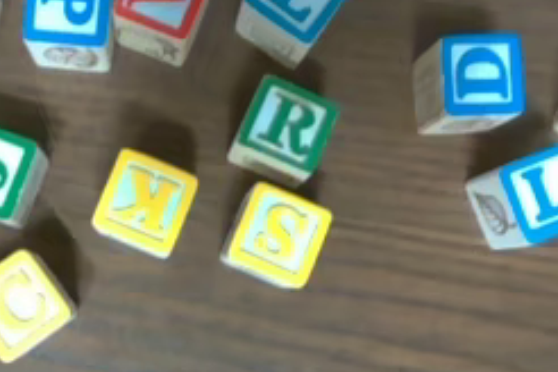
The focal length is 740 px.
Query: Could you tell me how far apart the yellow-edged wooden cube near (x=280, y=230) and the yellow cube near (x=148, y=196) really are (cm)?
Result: 4.8 cm
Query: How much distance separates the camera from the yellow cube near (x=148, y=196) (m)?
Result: 0.261 m
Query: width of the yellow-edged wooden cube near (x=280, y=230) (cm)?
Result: 3.2 cm
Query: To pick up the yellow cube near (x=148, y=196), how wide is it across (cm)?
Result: 3.0 cm
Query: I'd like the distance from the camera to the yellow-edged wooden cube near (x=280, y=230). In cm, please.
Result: 26.3 cm
